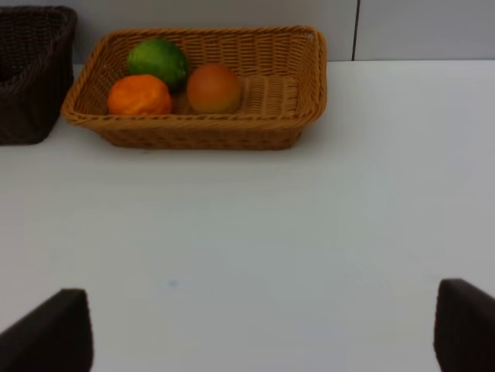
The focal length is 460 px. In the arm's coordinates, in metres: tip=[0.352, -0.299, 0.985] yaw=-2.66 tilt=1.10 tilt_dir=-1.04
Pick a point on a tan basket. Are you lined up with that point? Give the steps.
Tan basket: at (194, 136)
Going straight down, the gripper lands: below the picture
Error right in the picture ≈ -0.085 m
Error up in the picture ≈ 0.338 m
Picture right, in the arm's axes = (cos(yaw), sin(yaw)) = (cos(-2.66), sin(-2.66)) = (-0.886, -0.463)
Picture up, in the arm's axes = (-sin(yaw), cos(yaw)) = (0.463, -0.886)
Move = error right × picture right + error up × picture up = -0.085 × (-0.886, -0.463) + 0.338 × (0.463, -0.886) = (0.232, -0.260) m
Goal = tip + move = (0.352, -0.299) + (0.232, -0.260) = (0.584, -0.559) m
Length of the move = √(0.232² + (-0.260)²) = 0.348 m
Lined up (within 0.02 m)? 0.348 ≥ 0.02, so no
